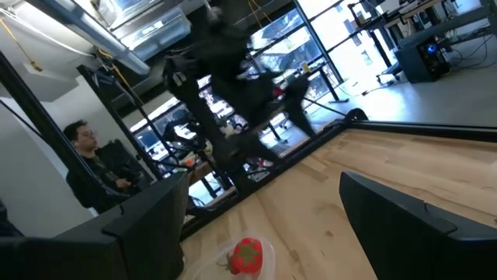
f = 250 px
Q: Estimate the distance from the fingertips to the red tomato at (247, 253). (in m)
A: 0.342
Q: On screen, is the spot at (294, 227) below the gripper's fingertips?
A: yes
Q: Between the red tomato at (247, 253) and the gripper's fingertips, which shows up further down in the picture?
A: the red tomato at (247, 253)
